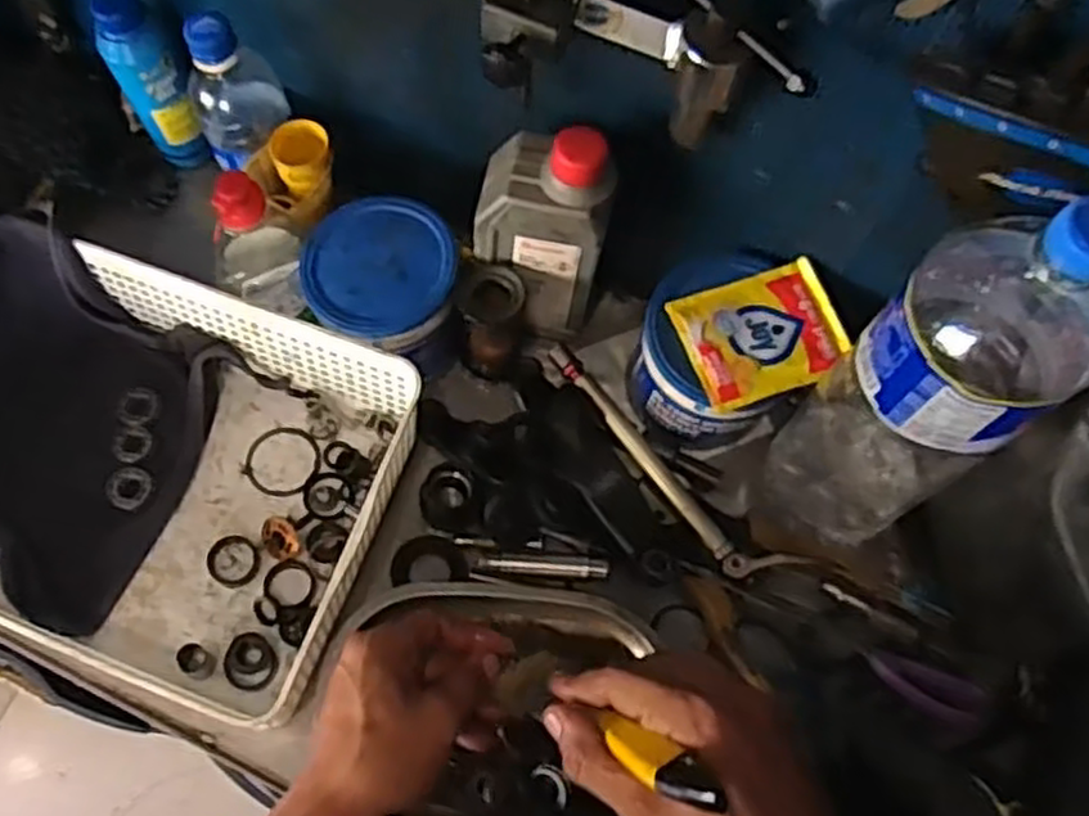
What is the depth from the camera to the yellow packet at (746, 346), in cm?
57.0
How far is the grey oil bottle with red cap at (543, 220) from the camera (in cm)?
59.7
